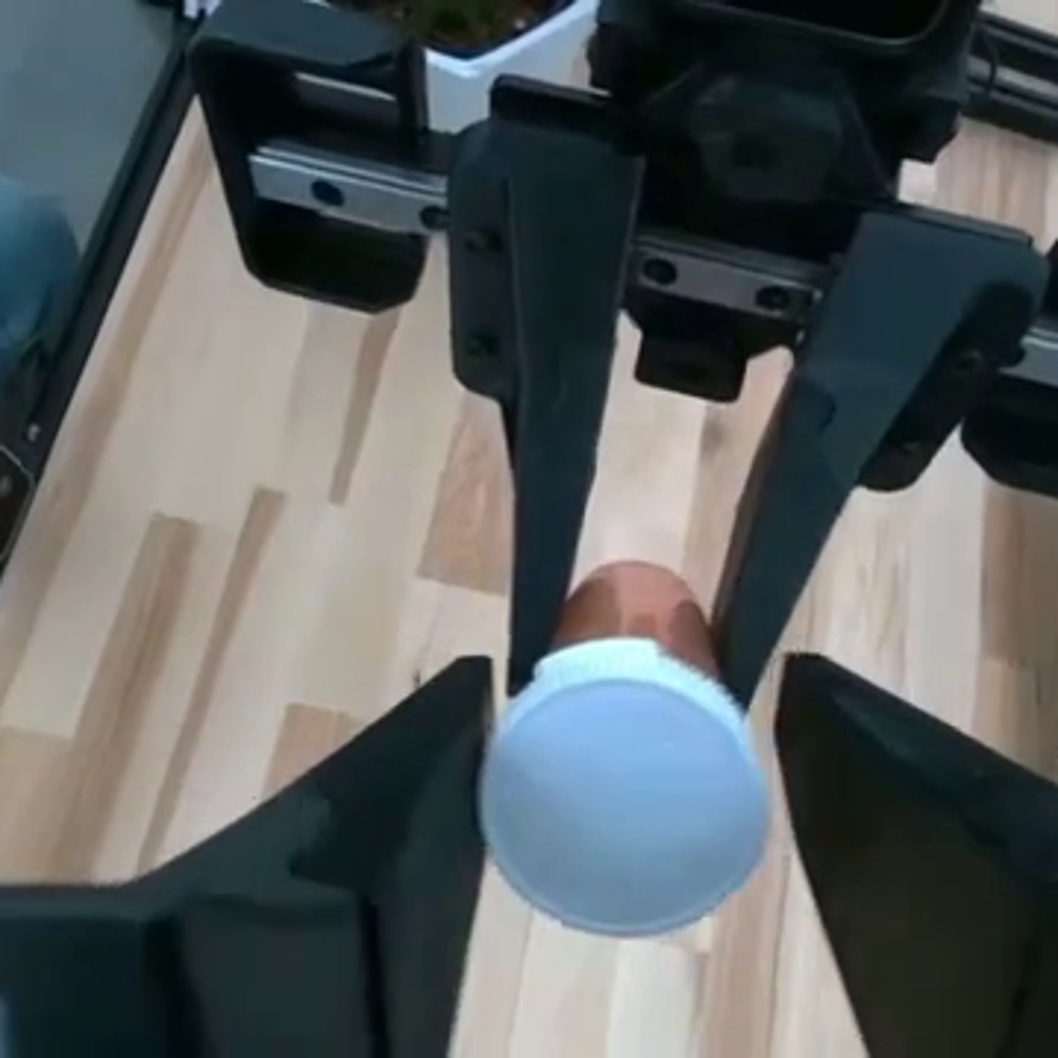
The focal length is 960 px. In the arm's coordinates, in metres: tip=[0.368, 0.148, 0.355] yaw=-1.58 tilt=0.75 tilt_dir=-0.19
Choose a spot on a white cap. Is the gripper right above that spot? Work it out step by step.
White cap: at (621, 794)
Going straight down, the gripper lands at: (644, 698)
Offset right in the picture ≈ -0.007 m
Offset up in the picture ≈ -0.013 m
Picture right, in the arm's axes = (cos(yaw), sin(yaw)) = (cos(-1.58), sin(-1.58)) = (-0.009, -1.000)
Picture up, in the arm's axes = (-sin(yaw), cos(yaw)) = (1.000, -0.009)
Move = offset right × picture right + offset up × picture up = -0.007 × (-0.009, -1.000) + (-0.013) × (1.000, -0.009) = (-0.013, 0.007) m
Target = tip + move = (0.368, 0.148) + (-0.013, 0.007) = (0.355, 0.155) m
Length of the move = √((-0.013)² + 0.007²) = 0.015 m
Lined up (within 0.02 m)? 0.015 < 0.02, so yes
